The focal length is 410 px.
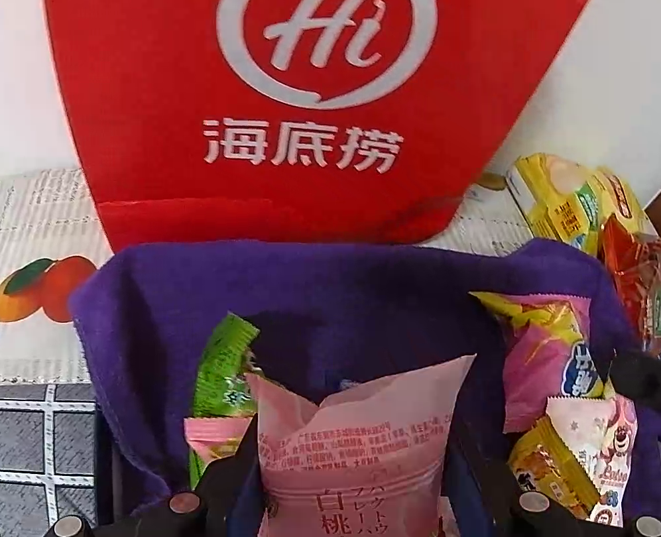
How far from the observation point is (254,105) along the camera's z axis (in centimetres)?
16.8

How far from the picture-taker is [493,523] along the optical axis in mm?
62

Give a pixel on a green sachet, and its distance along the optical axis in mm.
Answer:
(223, 370), 152 mm

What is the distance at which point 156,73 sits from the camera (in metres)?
0.143

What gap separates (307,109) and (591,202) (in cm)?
26.1

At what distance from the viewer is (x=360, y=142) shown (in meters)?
0.193

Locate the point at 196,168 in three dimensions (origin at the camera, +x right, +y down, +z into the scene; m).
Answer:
(-0.067, -0.051, 0.194)

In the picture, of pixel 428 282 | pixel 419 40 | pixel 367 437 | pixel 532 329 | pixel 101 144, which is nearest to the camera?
pixel 367 437

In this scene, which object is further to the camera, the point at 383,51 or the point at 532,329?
the point at 532,329

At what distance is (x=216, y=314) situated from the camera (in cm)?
21.3

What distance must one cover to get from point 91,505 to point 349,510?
0.149 metres

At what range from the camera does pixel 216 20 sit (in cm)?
12.9

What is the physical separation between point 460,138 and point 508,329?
0.118 metres

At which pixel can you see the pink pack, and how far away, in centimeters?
[357,457], 8.8 centimeters

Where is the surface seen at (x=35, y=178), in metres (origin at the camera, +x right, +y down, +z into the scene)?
(-0.241, -0.082, 0.264)

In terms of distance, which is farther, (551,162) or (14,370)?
(551,162)

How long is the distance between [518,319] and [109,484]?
0.232 metres

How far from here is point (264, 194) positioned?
21.6 centimetres

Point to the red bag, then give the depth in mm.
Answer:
(298,26), 137 mm

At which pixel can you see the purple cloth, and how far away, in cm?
[298, 284], 22.4 cm

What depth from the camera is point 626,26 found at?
0.249 m
